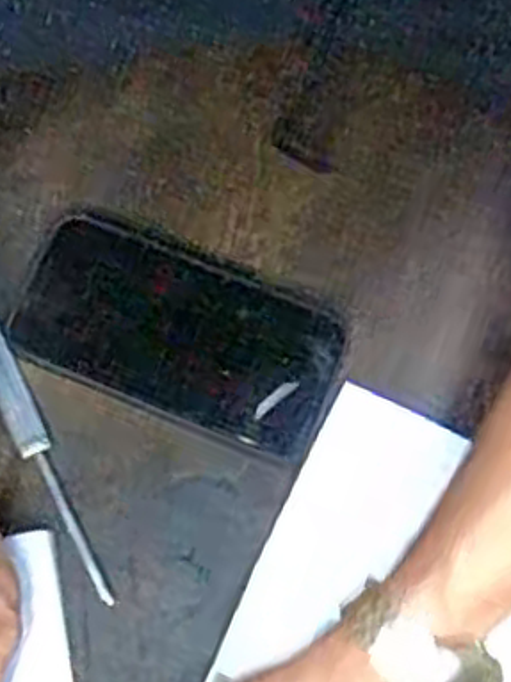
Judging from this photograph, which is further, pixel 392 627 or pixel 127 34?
pixel 127 34

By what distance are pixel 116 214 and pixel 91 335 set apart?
62 mm

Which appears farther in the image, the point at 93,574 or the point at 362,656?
the point at 93,574

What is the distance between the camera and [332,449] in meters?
0.55

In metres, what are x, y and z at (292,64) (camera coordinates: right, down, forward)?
(0.018, -0.137, 0.546)

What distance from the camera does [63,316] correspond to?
0.55 m

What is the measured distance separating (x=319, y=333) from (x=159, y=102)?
0.463ft

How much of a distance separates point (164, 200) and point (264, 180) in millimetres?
52

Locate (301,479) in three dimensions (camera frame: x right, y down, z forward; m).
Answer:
(0.023, 0.068, 0.544)

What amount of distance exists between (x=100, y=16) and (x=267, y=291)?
0.518ft

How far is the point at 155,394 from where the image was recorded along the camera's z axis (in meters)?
0.55

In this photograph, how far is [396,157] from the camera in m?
0.55

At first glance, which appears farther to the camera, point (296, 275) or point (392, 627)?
point (296, 275)

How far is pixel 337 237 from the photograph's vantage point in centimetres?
56.0

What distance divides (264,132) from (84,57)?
0.318 feet

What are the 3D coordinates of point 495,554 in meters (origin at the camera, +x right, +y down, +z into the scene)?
(0.080, 0.072, 0.375)

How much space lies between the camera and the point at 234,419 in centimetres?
55.5

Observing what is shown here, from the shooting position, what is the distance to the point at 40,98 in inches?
20.44

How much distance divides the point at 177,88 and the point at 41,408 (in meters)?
0.17

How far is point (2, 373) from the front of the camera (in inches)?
20.97

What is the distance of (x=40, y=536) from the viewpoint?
524 mm
